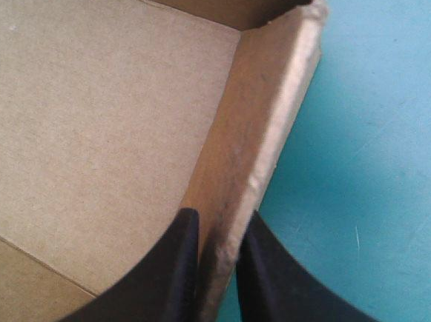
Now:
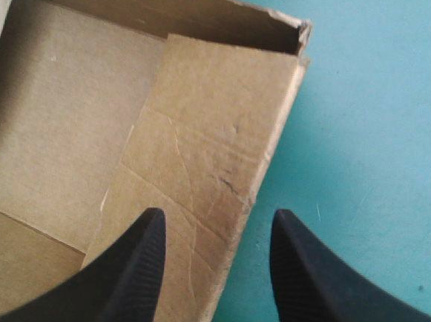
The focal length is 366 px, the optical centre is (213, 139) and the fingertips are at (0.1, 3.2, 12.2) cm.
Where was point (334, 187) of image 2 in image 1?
[382, 206]
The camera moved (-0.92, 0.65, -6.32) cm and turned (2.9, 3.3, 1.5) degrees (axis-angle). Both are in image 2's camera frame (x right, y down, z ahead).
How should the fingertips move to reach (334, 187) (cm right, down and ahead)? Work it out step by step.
Same point in image 1: (382, 206)
Lens distortion: small
With the camera's turn undone = (382, 206) rotated by (-2.9, -3.3, -1.5) degrees = (361, 219)
Shift in y = 219 - 187 = 32 px
Pixels from centre = 219 - 139 = 80 px
Depth = (focal length * move down - pixels from centre * move ahead) / shift = (366 * 0.65 - 80 * (-6.32)) / 32 = (237.9 - (-505.6)) / 32 = 743.5 / 32 = 23.2 cm
Right of the camera = (x - centre x) * depth / focal length = (334 - 213) * 23.2 / 366 = 7.7 cm
Down from the camera = (y - centre y) * depth / focal length = (187 - 139) * 23.2 / 366 = 3.0 cm
From the fingertips = (right, down, depth) - fingertips = (7.7, 3.0, 23.2) - (0.1, 3.2, 12.2) = (7.6, -0.2, 11.0) cm
Would the fingertips close on that exact spot? no
